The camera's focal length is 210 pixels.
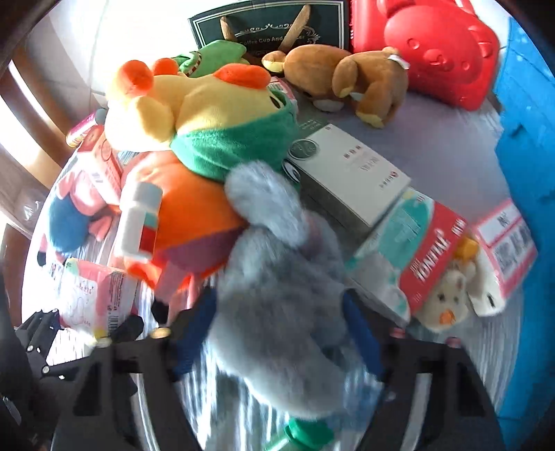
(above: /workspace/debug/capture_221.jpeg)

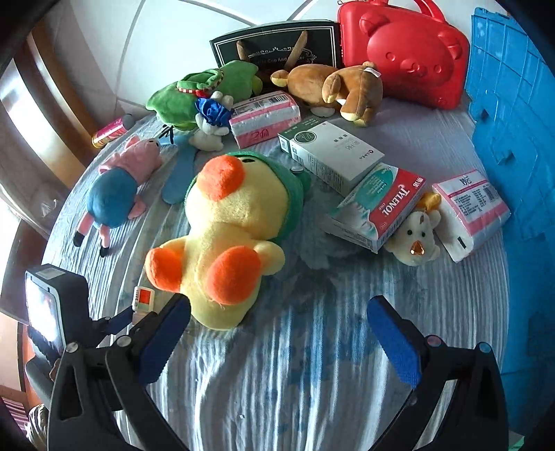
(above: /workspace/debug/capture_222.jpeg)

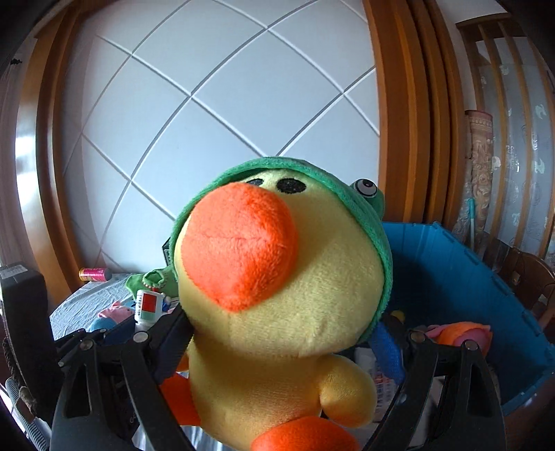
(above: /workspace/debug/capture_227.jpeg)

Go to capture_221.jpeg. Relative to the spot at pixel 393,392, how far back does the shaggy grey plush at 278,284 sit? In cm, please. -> 7.3
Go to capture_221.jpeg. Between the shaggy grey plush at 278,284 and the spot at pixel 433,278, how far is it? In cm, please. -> 13.6
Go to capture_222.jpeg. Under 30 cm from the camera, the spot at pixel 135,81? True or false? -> False.
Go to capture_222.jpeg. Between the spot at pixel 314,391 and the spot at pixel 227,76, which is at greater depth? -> spot at pixel 227,76
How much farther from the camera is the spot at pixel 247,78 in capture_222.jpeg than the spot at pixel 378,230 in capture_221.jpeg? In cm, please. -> 13.0
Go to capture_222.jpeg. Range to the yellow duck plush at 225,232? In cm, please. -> 16.6
